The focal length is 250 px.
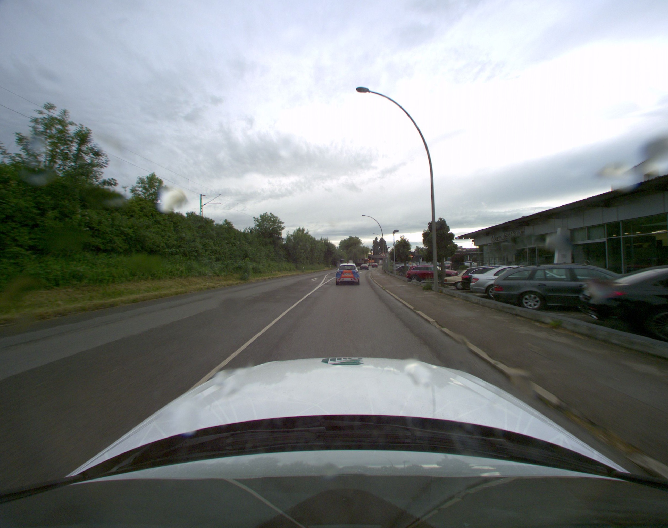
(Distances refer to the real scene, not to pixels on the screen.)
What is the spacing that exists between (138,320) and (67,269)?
585cm

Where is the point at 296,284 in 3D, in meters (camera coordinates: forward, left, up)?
(18.09, 3.07, -1.54)

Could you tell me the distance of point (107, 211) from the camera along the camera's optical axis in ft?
44.5

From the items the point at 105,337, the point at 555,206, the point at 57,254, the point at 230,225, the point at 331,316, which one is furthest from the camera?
the point at 230,225

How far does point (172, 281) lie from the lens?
14559mm

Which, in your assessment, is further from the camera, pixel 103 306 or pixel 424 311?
pixel 103 306

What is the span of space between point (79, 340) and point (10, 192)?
333 inches

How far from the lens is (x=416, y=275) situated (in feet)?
76.4

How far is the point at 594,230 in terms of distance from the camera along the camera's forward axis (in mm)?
17195

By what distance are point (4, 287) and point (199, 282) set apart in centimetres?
879

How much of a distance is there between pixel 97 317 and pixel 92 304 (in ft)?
6.78

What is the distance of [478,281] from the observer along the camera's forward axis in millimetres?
11226

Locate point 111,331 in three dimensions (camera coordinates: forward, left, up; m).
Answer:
(5.64, 5.11, -1.53)

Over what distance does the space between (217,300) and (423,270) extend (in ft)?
59.2

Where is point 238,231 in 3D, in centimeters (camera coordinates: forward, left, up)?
(3003, 1207, 368)

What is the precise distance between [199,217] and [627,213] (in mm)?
30371

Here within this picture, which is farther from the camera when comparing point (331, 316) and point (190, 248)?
point (190, 248)

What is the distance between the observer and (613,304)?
17.3 feet

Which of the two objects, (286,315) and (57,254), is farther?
(57,254)

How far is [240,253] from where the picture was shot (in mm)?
25748

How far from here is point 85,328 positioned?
5899 mm

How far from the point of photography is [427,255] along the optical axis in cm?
1870

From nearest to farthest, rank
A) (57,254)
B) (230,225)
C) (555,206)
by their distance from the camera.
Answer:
1. (57,254)
2. (555,206)
3. (230,225)
